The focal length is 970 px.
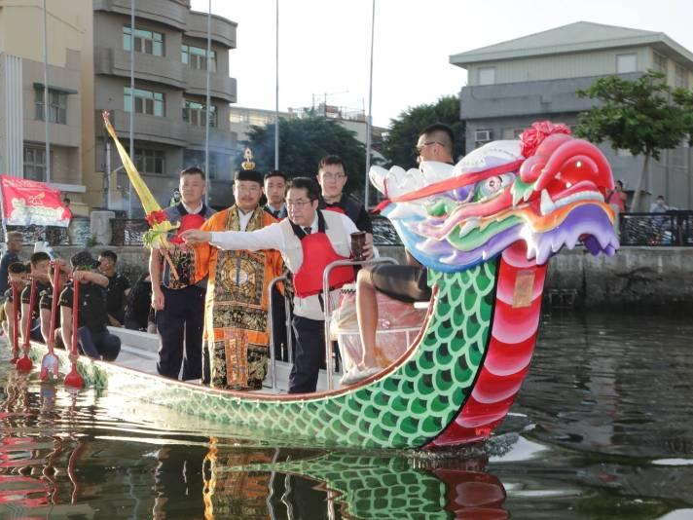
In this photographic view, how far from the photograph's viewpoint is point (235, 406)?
701 cm

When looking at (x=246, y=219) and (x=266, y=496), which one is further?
(x=246, y=219)

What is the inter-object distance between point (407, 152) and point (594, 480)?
39.6m

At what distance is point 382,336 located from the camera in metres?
6.19

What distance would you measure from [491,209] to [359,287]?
120 cm

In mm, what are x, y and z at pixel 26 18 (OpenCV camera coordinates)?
(-12084, -9141, 36471)

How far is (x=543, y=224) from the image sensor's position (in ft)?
16.1

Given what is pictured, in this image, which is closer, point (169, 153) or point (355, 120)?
point (169, 153)

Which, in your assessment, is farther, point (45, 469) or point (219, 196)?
point (219, 196)

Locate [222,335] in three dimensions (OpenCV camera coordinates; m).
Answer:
(-0.92, 0.56, 7.16)

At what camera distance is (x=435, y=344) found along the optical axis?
18.3 ft

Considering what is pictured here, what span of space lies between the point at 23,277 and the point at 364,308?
21.6ft

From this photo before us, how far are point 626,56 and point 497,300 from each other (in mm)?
29642

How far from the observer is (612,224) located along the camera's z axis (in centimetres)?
500

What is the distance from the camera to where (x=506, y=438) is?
22.0 ft

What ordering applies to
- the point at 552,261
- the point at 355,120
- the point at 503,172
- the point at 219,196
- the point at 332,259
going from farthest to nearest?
the point at 355,120 > the point at 219,196 > the point at 552,261 > the point at 332,259 > the point at 503,172

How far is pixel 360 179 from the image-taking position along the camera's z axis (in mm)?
42472

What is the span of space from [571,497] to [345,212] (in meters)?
3.21

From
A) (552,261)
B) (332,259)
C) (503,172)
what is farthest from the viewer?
(552,261)

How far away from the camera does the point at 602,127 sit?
24533mm

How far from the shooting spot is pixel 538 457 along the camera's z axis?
20.3ft

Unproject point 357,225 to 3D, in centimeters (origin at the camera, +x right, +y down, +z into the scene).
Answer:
(9, -28, 791)

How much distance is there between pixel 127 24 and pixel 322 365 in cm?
3480
